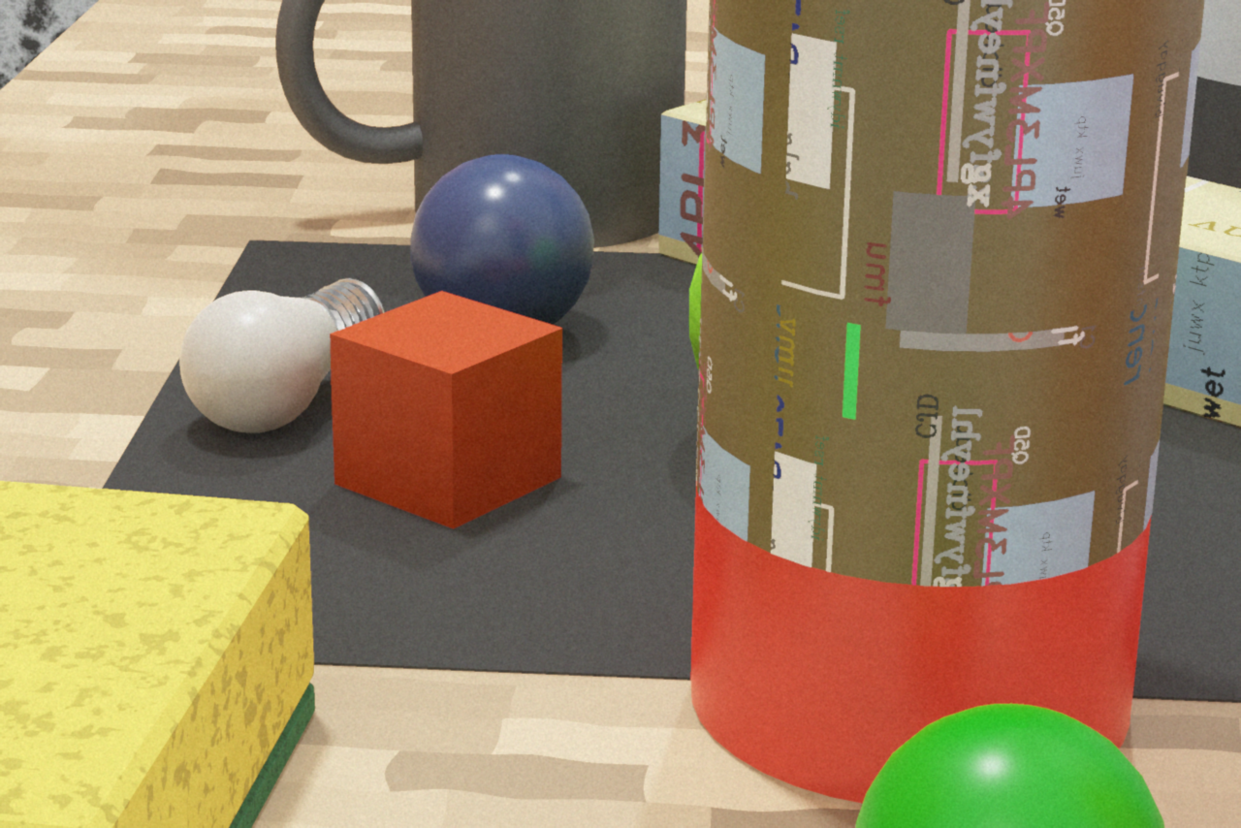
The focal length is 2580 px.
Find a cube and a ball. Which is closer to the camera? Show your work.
Cube: pixel (446, 407), depth ≈ 50.1 cm
Ball: pixel (504, 238), depth ≈ 57.9 cm
Depths: 50.1 < 57.9
Answer: cube
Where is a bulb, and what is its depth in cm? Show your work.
Position in the image: (267, 352)
Opposite edges: (221, 298), (322, 379)
Size in pixels = √((322 − 221)² + (379 − 298)²) = 129 px
Real size ≈ 2.7 cm
Depth = focal length × real size ÷ size in pixels = 2580 × 2.7 ÷ 129 = 54.0 cm
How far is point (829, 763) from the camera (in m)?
0.42
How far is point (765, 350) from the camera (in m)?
0.40
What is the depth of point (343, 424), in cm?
52.1
